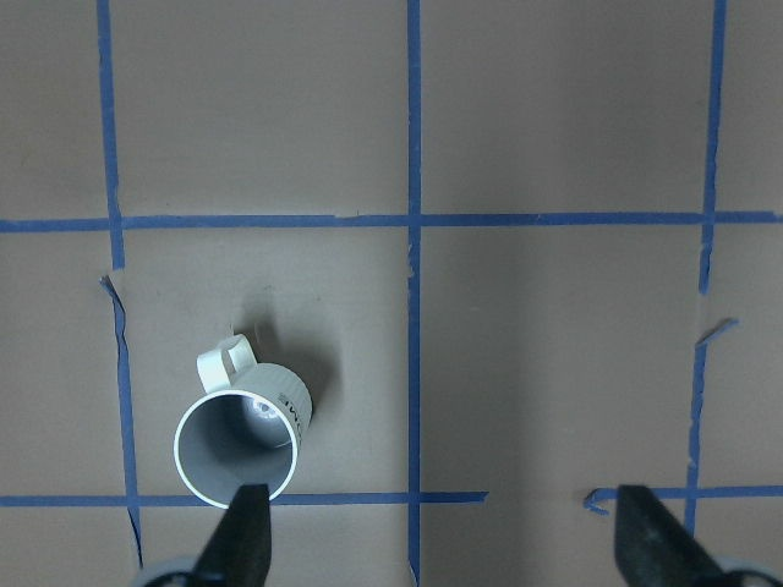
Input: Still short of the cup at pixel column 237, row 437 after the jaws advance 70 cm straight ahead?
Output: no
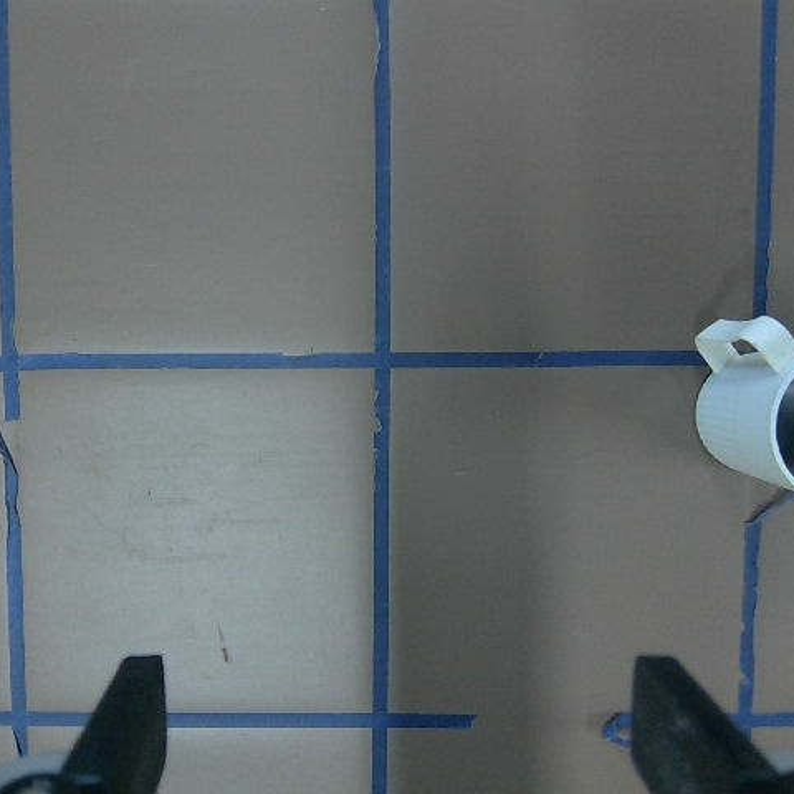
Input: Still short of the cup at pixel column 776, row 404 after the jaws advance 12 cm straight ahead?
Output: yes
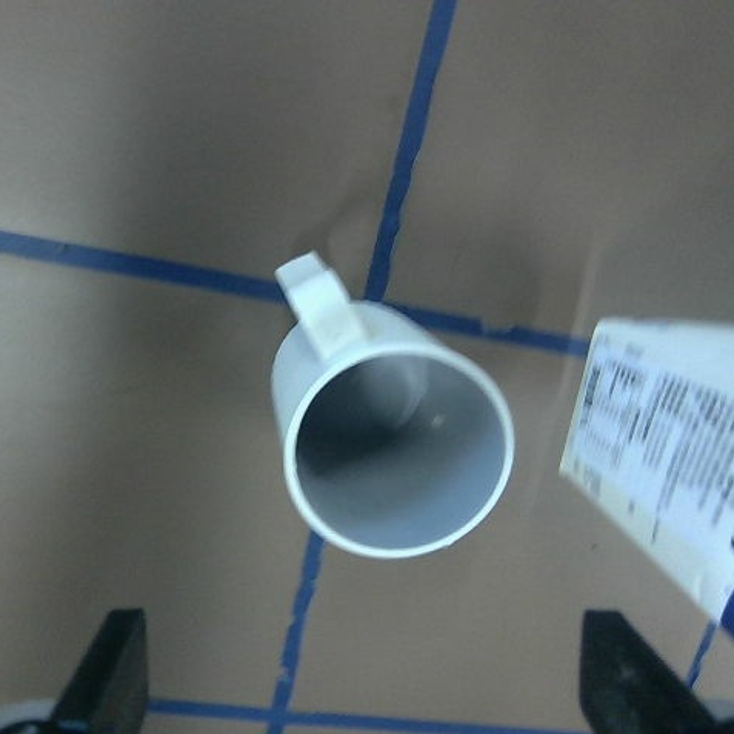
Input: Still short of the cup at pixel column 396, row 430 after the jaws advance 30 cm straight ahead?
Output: no
